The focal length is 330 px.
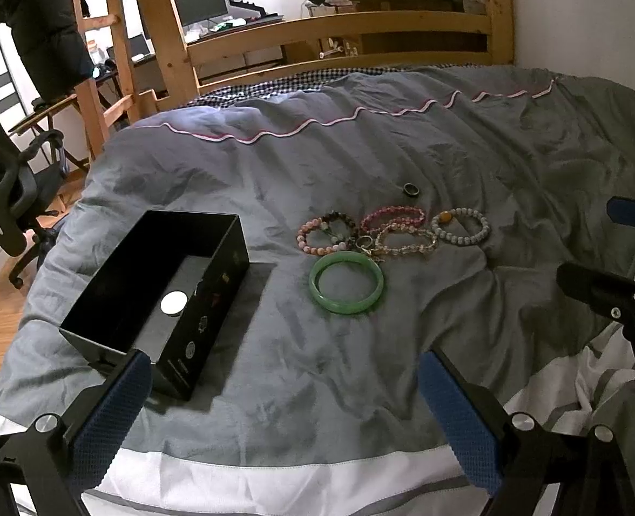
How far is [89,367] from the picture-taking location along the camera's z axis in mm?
252

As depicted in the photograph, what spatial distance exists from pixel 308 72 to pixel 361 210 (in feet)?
2.33

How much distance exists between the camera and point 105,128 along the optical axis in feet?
2.15

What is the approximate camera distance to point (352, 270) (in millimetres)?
341

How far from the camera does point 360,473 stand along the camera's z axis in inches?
7.58

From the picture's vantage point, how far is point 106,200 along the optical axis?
0.35 meters

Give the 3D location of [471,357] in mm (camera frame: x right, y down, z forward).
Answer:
(131, 82, 251)

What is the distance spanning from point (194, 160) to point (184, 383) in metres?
0.34

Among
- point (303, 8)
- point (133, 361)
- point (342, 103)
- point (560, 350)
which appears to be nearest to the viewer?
point (133, 361)

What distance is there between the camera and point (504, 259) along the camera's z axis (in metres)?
0.32

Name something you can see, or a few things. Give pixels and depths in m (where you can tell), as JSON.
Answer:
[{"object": "green jade bangle", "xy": [348, 284]}, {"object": "dark ring", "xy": [410, 189]}, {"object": "grey duvet", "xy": [399, 379], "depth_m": 0.248}, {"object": "orange bead", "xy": [446, 218], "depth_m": 0.372}, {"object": "open black box", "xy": [161, 298], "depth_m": 0.328}]

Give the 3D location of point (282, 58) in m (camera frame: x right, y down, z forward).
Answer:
(-0.190, -1.218, 1.762)

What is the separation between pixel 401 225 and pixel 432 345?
15.6 cm

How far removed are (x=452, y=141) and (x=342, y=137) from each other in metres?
0.17

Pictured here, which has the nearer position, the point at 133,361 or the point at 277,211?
the point at 133,361

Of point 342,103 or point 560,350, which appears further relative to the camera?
point 342,103

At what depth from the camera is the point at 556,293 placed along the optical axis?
0.850 ft

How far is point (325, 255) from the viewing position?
361 millimetres
